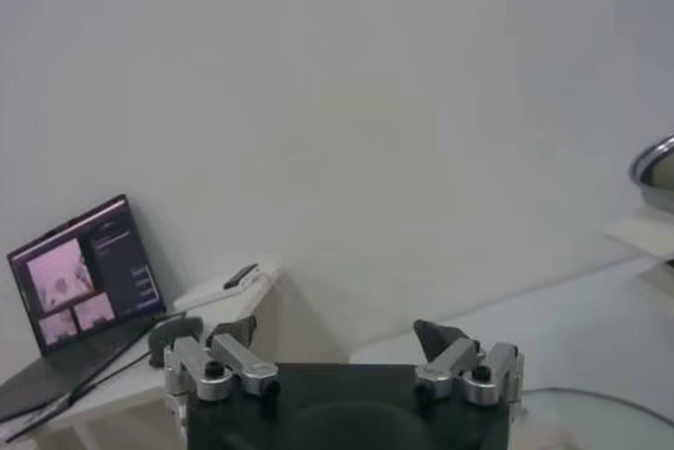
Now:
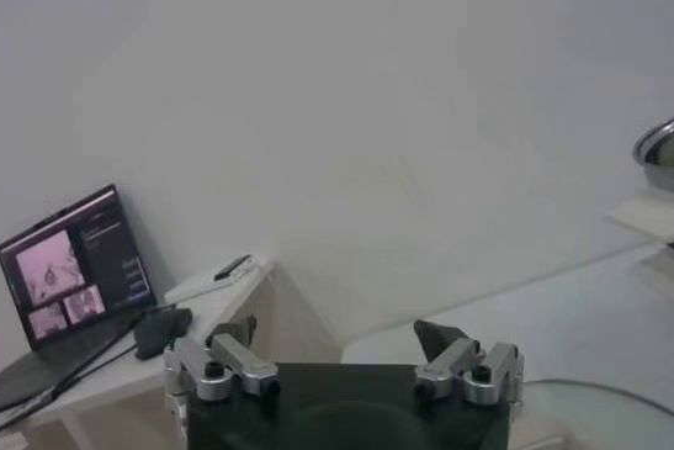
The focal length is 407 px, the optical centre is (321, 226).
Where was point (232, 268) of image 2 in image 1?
[240, 276]
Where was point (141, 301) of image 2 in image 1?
[150, 308]
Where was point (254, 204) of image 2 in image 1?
[262, 213]
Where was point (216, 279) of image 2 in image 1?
[225, 287]
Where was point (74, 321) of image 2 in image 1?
[84, 327]
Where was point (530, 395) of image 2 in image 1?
[533, 403]
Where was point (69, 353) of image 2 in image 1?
[81, 359]
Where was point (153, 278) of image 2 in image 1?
[162, 285]
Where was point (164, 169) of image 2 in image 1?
[174, 179]
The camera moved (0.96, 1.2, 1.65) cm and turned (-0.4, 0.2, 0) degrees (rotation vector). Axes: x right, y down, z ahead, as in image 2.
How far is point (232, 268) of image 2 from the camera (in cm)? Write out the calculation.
Same point in image 1: (240, 276)
Lens distortion: small
With the camera's turn undone = (240, 276) rotated by (0.4, -0.2, 0) degrees = (239, 273)
Disparity in x = 239 - 232 = 7 px, too small to triangulate
Depth by eye ≈ 69.5 cm
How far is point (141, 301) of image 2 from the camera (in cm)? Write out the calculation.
Same point in image 1: (150, 308)
Lens distortion: small
With the camera's turn undone = (150, 308) rotated by (0.4, -0.2, 0) degrees = (149, 305)
Disparity in x = 149 - 141 = 8 px, too small to triangulate
Depth by eye ≈ 79.5 cm
